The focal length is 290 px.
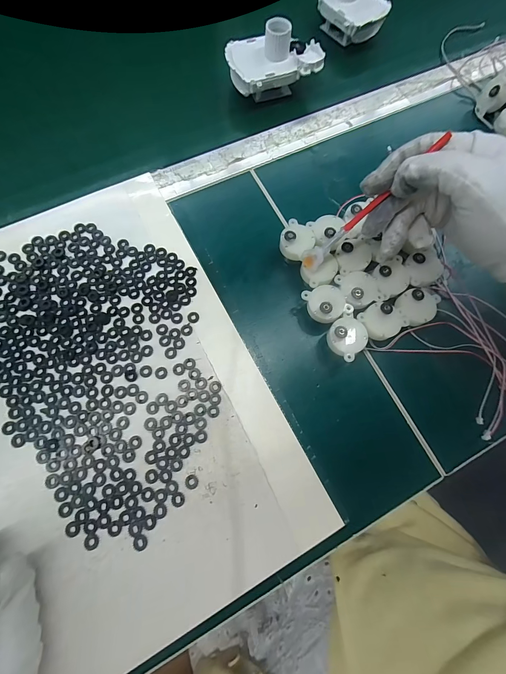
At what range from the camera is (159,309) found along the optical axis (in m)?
0.272

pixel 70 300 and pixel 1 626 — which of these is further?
pixel 70 300

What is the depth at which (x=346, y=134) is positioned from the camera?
13.27 inches

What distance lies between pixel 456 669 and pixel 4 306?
0.402m

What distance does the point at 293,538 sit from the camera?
22.9 centimetres

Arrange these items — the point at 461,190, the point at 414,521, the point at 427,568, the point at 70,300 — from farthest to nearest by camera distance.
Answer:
1. the point at 414,521
2. the point at 70,300
3. the point at 427,568
4. the point at 461,190

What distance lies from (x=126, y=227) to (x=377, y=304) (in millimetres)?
252

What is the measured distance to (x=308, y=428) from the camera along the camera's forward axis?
0.825ft

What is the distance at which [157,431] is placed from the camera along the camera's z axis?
0.243 m

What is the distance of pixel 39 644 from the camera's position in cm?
19.2

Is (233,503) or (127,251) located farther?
(127,251)

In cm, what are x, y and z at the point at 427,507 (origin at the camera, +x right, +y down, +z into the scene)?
(20.9, 20.4, 34.8)

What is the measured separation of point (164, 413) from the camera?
0.248 meters

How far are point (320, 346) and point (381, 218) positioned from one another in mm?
115

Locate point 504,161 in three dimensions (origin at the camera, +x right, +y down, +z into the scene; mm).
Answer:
(150, -105, 174)

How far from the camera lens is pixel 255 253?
294 millimetres

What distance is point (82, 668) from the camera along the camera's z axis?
20.4 cm

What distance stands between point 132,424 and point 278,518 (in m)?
0.141

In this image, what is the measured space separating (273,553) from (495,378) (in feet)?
0.784

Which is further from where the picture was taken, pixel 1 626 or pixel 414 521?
pixel 414 521

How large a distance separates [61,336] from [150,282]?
9.1cm

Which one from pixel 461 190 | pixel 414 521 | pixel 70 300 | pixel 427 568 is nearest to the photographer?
pixel 461 190

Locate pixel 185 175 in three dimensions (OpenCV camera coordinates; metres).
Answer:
(-0.073, -0.174, 0.312)
